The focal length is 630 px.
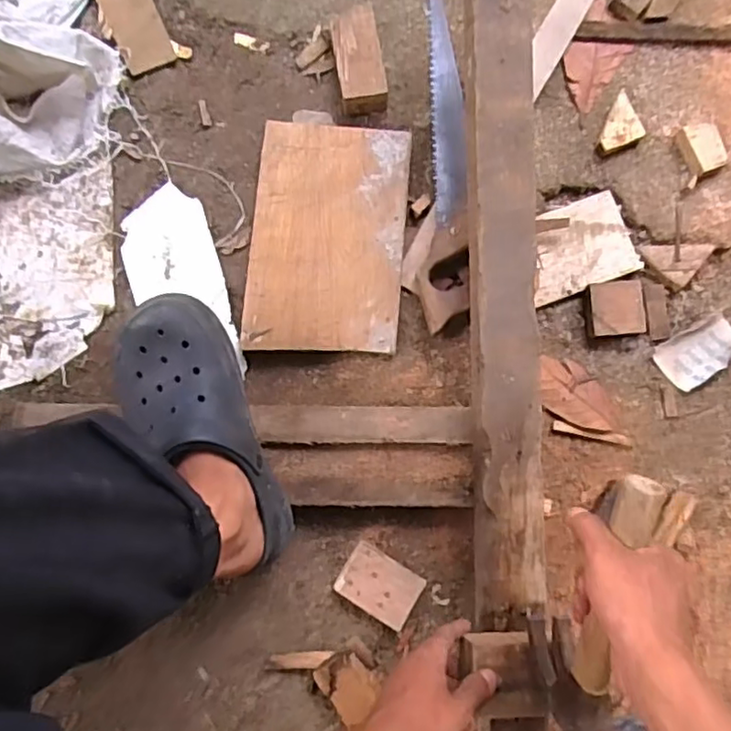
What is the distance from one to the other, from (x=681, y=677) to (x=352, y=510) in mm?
376

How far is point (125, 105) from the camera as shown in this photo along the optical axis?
2.433 ft

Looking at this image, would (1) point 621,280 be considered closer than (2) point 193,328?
No

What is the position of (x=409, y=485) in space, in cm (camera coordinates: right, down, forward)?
(4.5, 12.1, 64.4)

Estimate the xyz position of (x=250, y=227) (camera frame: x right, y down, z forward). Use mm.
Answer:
(-131, -158, 725)

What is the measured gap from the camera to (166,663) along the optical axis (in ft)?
2.122

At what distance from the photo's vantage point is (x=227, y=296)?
71.8cm

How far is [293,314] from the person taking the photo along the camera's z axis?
70.1 centimetres

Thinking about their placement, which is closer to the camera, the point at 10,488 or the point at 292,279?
the point at 10,488

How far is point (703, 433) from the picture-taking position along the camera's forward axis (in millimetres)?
705

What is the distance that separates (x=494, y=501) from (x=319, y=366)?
244mm

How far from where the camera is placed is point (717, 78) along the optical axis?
772 mm

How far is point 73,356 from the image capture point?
0.706 m

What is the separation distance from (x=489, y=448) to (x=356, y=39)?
1.605 ft

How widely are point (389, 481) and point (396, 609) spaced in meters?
0.129

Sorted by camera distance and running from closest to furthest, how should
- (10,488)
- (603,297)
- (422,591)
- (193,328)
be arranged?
(10,488)
(193,328)
(422,591)
(603,297)

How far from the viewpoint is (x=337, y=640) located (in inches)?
25.61

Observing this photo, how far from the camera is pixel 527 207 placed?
612 mm

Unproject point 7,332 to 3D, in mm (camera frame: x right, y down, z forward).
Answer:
(-395, -37, 700)

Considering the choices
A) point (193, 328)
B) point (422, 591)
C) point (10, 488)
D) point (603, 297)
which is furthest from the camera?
point (603, 297)

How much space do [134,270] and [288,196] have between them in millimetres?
192

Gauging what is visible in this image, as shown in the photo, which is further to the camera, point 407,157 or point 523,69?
point 407,157

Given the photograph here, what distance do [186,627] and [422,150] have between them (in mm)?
588
